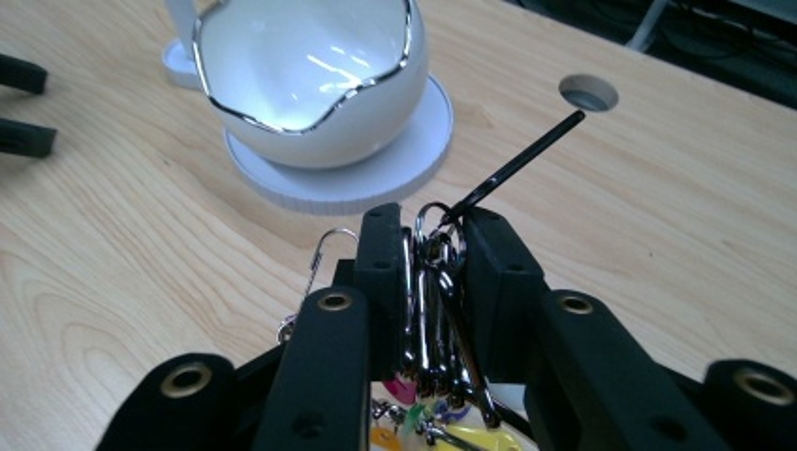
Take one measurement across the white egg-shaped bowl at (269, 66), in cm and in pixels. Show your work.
Physical size ~ 12.5 cm
Edge pixels: (202, 84), (423, 84)
Apparent size = 423 - 202 = 221 px
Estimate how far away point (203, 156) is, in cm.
29.7
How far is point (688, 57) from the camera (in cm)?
143.8
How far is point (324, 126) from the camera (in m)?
0.210
